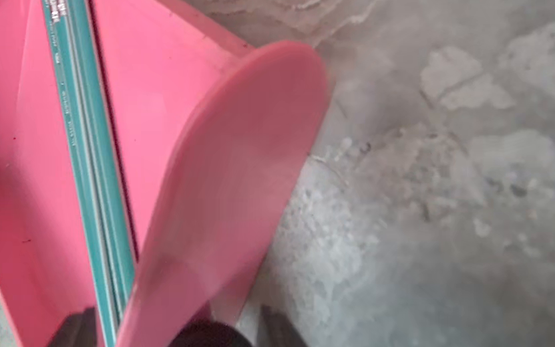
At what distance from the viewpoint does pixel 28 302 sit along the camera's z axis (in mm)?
208

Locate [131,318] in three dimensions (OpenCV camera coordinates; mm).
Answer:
(-34, 30, 105)

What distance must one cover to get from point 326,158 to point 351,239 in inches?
0.80

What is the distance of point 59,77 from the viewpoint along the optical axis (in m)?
0.180

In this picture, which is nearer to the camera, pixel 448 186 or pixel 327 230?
pixel 448 186

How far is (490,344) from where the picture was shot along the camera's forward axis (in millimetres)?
113

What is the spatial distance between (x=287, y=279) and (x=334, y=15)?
74mm

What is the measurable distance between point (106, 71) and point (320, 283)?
0.109 metres

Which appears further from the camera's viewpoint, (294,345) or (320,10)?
(320,10)

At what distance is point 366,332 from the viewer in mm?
132

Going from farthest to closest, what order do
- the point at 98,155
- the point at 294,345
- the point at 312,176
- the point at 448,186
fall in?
the point at 98,155 > the point at 312,176 > the point at 448,186 > the point at 294,345

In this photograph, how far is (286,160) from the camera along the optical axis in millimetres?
123

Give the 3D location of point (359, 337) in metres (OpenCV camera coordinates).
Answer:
(0.019, 0.038, 0.134)

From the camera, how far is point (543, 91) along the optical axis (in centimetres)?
9.5

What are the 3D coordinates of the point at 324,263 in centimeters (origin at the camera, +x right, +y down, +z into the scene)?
(1.1, 2.2, 13.6)

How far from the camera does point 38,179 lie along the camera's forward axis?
0.228 m

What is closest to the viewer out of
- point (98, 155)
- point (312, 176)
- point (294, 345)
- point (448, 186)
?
point (294, 345)

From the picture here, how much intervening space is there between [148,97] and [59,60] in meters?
0.055

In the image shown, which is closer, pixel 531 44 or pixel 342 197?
pixel 531 44

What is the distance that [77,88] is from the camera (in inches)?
6.79

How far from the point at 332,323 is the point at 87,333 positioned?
0.072m

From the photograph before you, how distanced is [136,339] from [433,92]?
0.282 feet

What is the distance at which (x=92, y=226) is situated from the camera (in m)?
0.177
